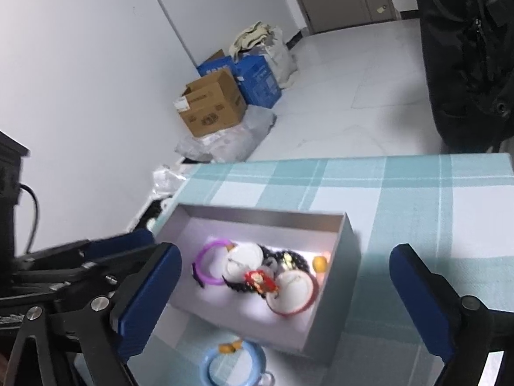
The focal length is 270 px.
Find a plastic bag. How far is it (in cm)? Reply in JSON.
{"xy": [227, 144], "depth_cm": 109.4}
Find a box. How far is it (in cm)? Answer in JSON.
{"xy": [210, 105], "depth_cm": 111.3}
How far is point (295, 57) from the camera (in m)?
1.97
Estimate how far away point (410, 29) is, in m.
1.67
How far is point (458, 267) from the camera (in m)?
0.17
